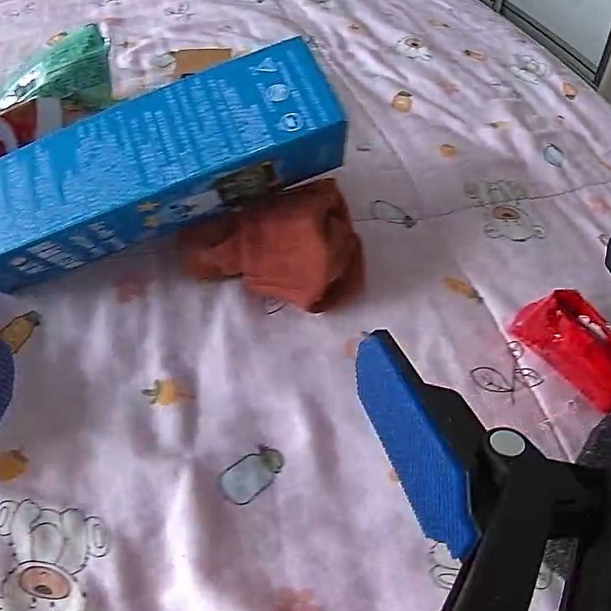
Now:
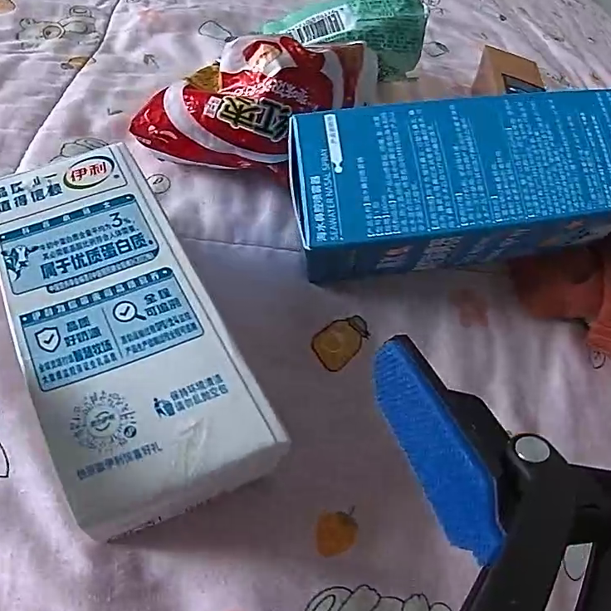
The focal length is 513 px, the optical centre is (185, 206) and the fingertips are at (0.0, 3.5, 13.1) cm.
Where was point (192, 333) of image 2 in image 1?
out of view
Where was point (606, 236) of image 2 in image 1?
[224, 201]
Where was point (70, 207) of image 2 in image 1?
out of view
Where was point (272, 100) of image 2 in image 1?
out of view
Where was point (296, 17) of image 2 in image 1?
[12, 82]
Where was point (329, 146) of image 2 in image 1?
out of view
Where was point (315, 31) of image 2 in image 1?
[19, 92]
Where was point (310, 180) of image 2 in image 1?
out of view
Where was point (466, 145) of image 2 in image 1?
[44, 173]
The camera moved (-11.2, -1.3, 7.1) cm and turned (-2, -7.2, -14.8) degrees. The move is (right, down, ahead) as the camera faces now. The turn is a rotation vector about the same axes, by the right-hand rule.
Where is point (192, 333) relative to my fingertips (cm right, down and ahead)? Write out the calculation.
In image 1: out of view, so can't triangulate
Depth by eye ≈ 12.2 cm
Right of the camera = (x − centre x) × depth / focal length = (192 − 185) × 12.2 / 513 = 0.2 cm
Down from the camera = (y − centre y) × depth / focal length = (333 − 206) × 12.2 / 513 = 3.0 cm
From the fingertips = (right, down, depth) − fingertips = (0.2, 3.0, 12.2) − (0.0, 3.5, 13.1) = (0.2, -0.5, -0.9) cm
Would the fingertips close on that exact spot? yes
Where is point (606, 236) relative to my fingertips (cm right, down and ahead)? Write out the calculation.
In image 1: (224, 201)
Lens distortion: too large to triangulate
Depth by eye ≈ 14.4 cm
Right of the camera ≈ 15.8 cm
Down from the camera ≈ 1.1 cm
From the fingertips = (right, down, depth) − fingertips = (15.8, 1.1, 14.4) − (0.0, 3.5, 13.1) = (15.8, -2.4, 1.3) cm
Would the fingertips close on that exact spot? no
